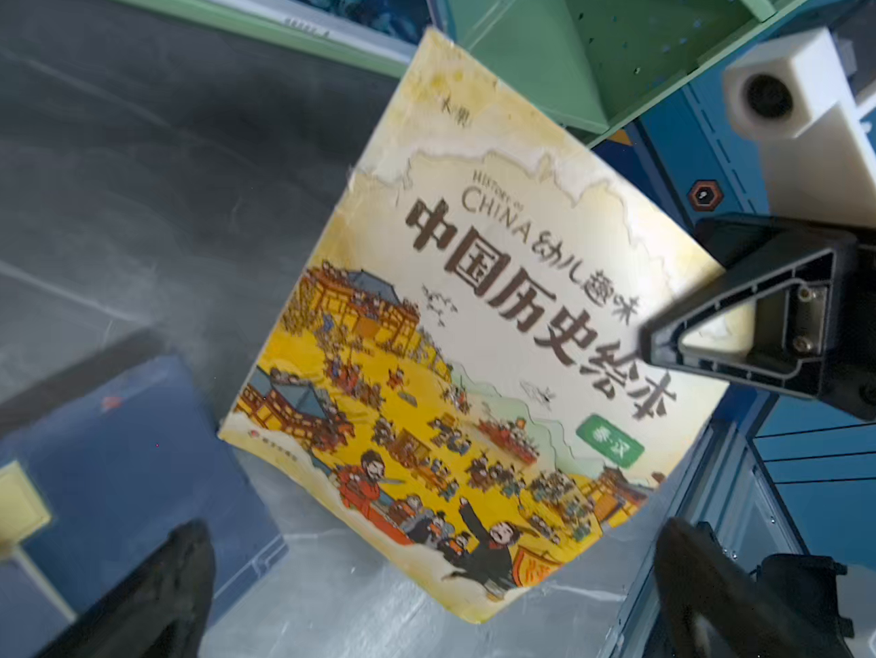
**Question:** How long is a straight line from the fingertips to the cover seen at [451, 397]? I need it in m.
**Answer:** About 0.116 m.

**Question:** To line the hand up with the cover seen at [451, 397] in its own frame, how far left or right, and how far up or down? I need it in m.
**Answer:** 0.008 m to the right / 0.049 m down.

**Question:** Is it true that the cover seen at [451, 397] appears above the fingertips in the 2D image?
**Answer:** Yes.

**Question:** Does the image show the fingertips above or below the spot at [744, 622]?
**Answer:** Above.

